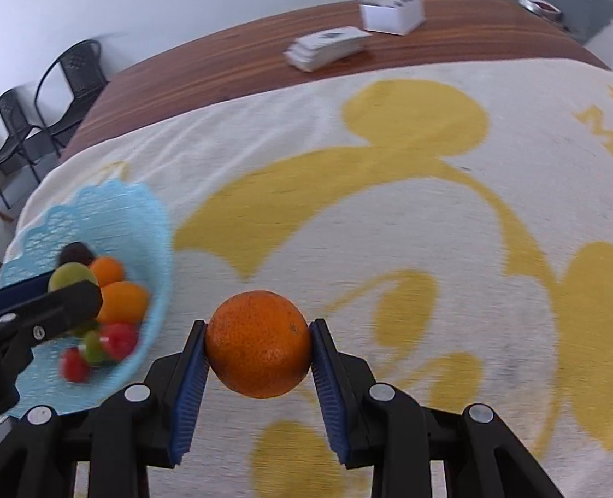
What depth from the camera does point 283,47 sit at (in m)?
0.48

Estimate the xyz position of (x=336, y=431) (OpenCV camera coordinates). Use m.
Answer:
(0.009, 0.045, 0.075)

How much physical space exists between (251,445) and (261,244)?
14.6cm

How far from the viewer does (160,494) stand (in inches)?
6.18

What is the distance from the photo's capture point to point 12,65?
1412 millimetres

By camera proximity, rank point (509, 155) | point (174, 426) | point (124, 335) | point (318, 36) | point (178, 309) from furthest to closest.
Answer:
point (318, 36) > point (509, 155) > point (178, 309) > point (124, 335) > point (174, 426)

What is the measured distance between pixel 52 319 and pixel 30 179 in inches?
115.25

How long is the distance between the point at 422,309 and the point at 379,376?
5.0cm

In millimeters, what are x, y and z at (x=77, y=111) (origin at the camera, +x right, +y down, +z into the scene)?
(-1344, -836, 1549)

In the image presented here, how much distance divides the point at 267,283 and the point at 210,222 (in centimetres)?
8.4

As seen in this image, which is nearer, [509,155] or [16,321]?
[16,321]

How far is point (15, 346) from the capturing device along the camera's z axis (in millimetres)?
76

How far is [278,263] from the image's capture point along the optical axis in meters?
0.24

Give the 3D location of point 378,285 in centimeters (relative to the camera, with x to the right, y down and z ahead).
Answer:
(4.8, 2.4, 21.9)

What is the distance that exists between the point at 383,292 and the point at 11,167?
3.44 meters

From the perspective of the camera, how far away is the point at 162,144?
36.6cm

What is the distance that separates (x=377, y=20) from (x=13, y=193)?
2.97 m

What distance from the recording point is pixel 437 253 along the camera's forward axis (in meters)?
0.22

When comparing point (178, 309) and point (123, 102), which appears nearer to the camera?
point (178, 309)

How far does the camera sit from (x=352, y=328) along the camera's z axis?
0.21 metres

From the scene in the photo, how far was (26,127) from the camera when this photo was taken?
5.687ft

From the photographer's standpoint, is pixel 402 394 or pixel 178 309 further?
pixel 178 309

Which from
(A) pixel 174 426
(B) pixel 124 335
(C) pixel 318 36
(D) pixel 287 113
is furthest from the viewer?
(C) pixel 318 36
